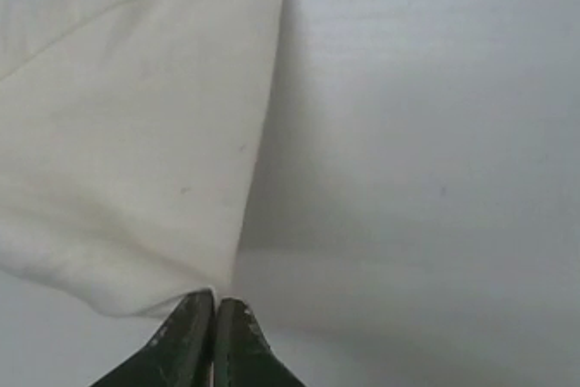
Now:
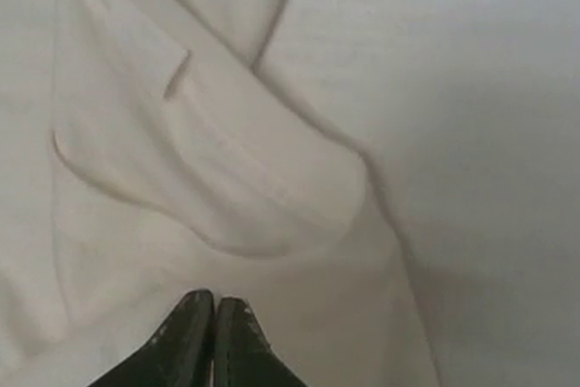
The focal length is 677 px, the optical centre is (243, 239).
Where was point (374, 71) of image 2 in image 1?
out of view
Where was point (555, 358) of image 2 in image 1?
out of view
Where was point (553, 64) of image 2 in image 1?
out of view
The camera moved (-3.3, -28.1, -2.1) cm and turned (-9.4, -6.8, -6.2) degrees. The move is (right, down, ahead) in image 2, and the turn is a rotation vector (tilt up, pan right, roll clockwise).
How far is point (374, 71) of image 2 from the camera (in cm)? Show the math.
Same point in image 1: out of view, so can't triangulate
Estimated depth ≈ 21.6 cm
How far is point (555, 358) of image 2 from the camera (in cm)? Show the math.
Same point in image 1: out of view, so can't triangulate
Estimated depth ≈ 22.6 cm
